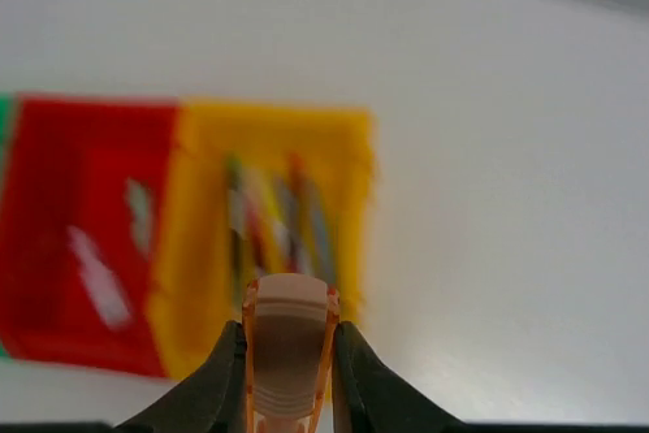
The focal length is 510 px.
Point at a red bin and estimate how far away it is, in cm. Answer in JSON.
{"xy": [73, 242], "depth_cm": 39.1}
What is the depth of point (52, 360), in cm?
36.2
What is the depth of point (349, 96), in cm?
38.8
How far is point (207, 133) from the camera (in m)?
0.36
